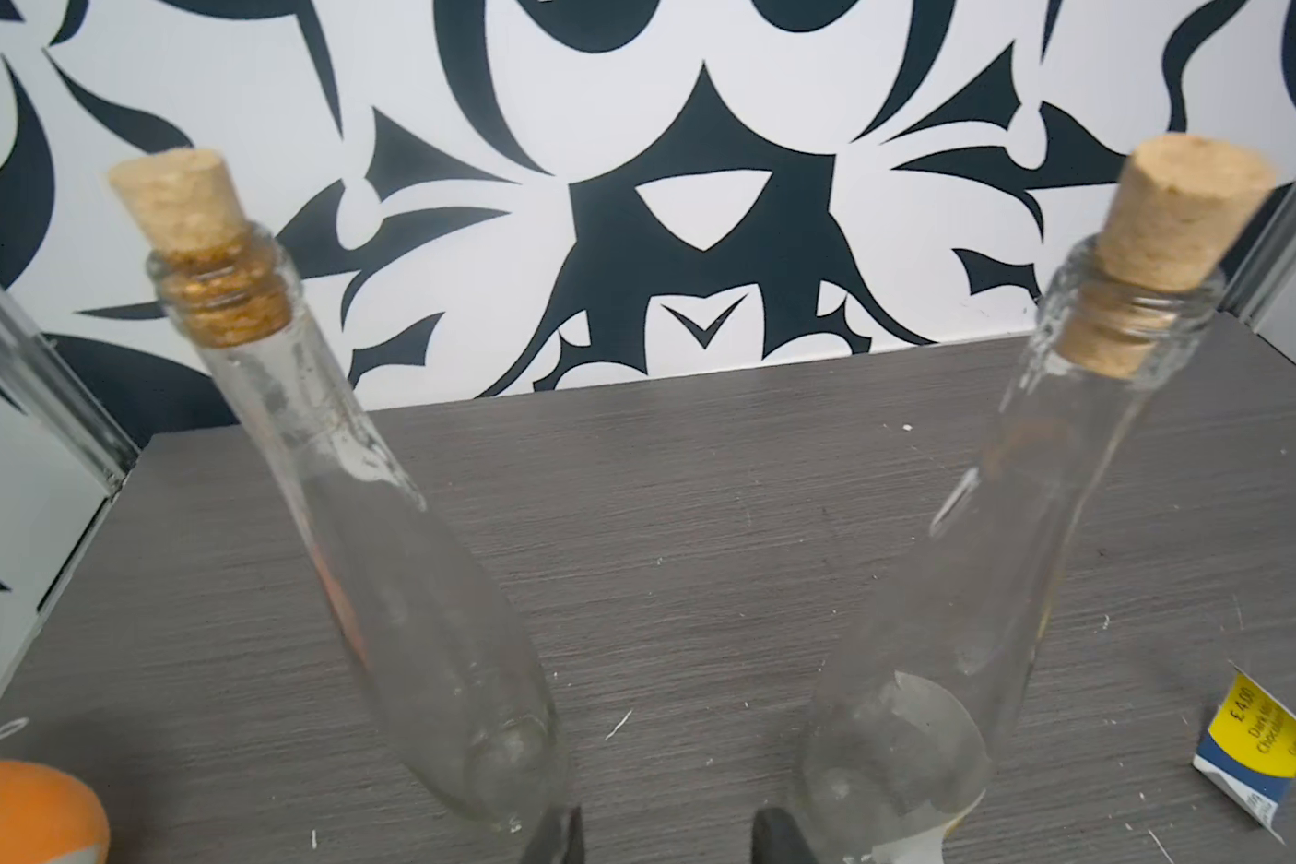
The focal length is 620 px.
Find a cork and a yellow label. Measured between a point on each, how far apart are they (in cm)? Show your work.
Cork: at (1195, 183), depth: about 10.6 cm
Yellow label: at (1263, 737), depth: about 36.3 cm
Offset across the image: about 32.0 cm
Depth offset = 36.3 - 10.6 = 25.7 cm
Distance = sqrt(offset across the image^2 + depth offset^2) = sqrt(32.0^2 + 25.7^2) = 41.0 cm
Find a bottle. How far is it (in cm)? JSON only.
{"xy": [956, 586], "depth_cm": 17.9}
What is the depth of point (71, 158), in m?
0.462
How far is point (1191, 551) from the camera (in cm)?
46.8
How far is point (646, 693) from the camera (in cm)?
41.3
